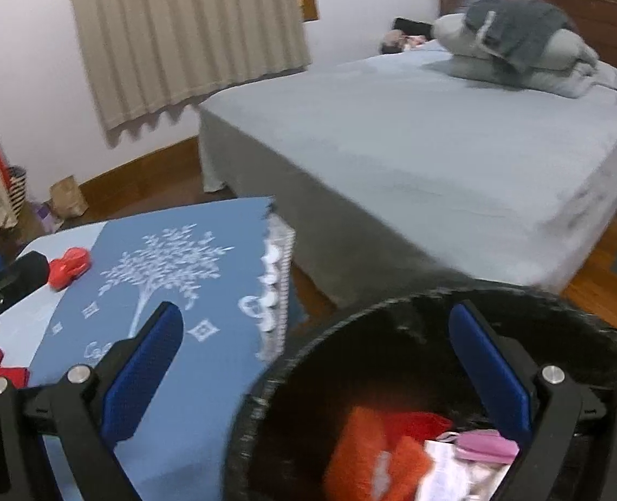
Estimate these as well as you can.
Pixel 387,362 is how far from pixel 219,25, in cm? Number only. 223.6
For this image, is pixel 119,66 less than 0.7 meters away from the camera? nope
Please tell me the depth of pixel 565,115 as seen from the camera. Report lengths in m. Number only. 0.769
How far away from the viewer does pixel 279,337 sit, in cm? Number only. 38.0
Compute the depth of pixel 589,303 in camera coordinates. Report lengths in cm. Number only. 74.4
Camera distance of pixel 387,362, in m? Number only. 0.309
